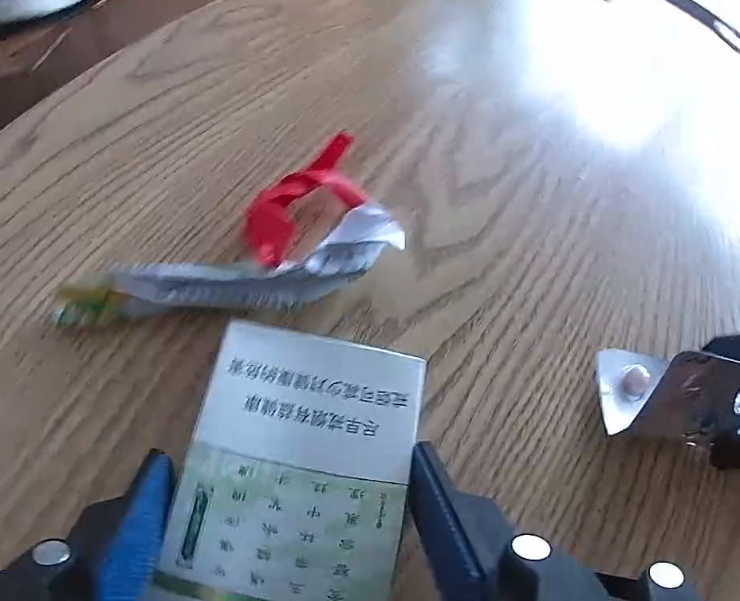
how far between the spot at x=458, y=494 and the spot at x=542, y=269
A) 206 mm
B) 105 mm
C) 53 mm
B) 105 mm
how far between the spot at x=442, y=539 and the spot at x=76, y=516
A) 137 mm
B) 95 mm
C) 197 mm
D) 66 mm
B) 95 mm
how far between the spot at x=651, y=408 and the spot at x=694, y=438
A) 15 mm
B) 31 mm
B) 31 mm
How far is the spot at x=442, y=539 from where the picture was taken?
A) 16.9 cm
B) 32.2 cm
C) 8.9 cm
C) 8.9 cm
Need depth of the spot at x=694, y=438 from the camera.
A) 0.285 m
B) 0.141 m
B) 0.141 m
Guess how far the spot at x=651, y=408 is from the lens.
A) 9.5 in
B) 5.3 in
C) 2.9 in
B) 5.3 in
